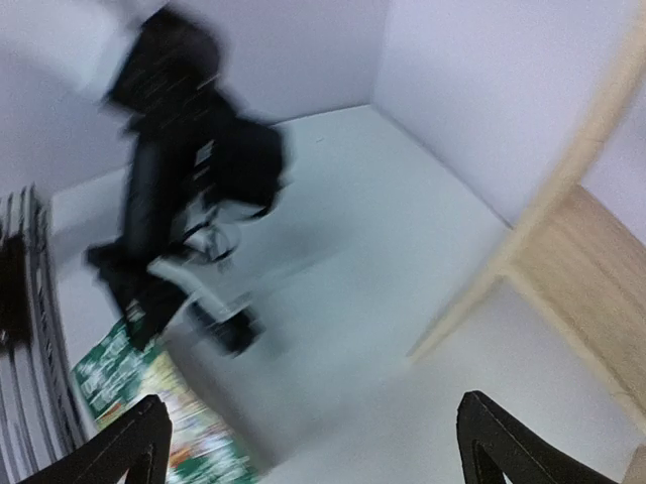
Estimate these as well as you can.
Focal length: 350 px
Find the distance between the spot at pixel 261,15 and the camera. Answer: about 48.6 centimetres
Work out whether the spot at pixel 604,122 or the spot at pixel 556,17 is the more distant one. Answer: the spot at pixel 556,17
Which object lies further away from the lens, the spot at pixel 602,193 or the spot at pixel 612,312? Answer: the spot at pixel 602,193
